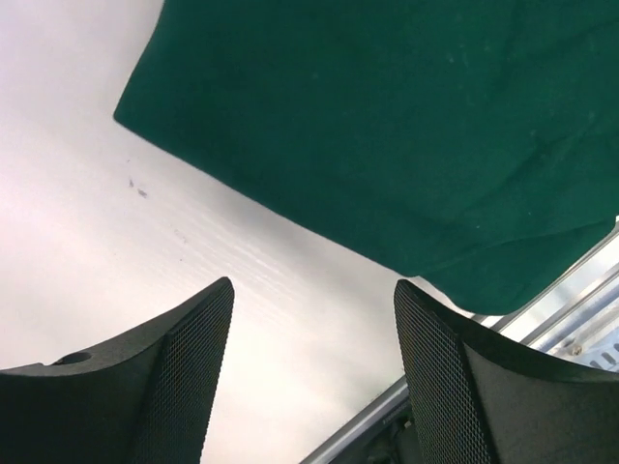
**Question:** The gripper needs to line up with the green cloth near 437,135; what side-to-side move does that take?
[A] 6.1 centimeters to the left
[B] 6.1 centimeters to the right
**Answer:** [B] 6.1 centimeters to the right

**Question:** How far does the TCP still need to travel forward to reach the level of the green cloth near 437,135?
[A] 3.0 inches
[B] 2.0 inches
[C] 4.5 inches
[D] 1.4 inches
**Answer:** [A] 3.0 inches

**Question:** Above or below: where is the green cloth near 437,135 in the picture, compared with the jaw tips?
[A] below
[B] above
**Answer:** [B] above

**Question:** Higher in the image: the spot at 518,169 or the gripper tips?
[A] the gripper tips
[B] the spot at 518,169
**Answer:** [B] the spot at 518,169

